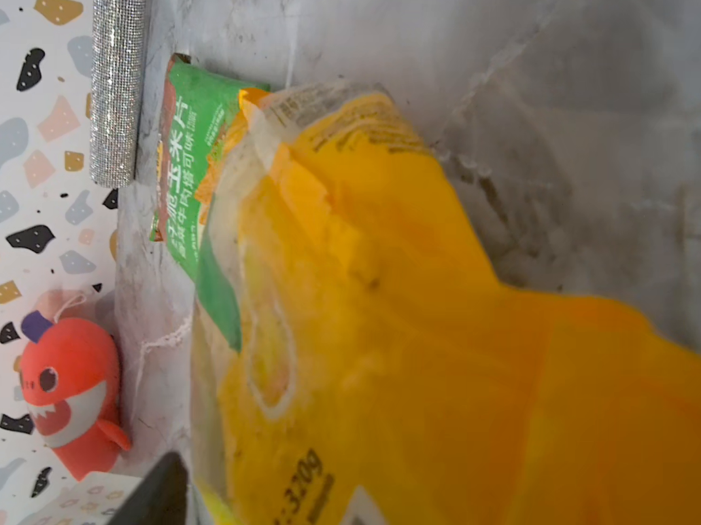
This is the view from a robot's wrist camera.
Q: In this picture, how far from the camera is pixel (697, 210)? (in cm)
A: 10.6 centimeters
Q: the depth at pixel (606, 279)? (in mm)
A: 122 millimeters
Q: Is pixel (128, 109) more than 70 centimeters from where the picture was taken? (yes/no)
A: no
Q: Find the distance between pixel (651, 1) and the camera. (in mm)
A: 106 millimeters
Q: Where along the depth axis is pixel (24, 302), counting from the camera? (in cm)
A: 51.0 centimeters
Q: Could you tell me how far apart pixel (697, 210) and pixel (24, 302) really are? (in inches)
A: 23.9 inches
